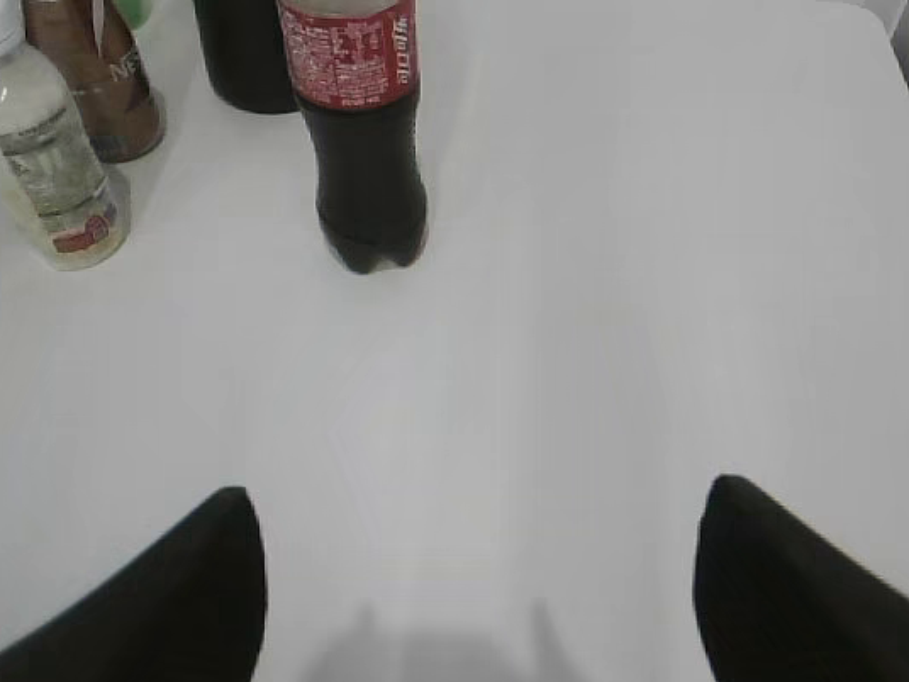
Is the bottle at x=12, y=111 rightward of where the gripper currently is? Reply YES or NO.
NO
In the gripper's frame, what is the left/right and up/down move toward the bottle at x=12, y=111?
20.4 centimeters to the left, 2.6 centimeters up
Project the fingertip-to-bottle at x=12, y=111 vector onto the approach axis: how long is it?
29.3 centimeters
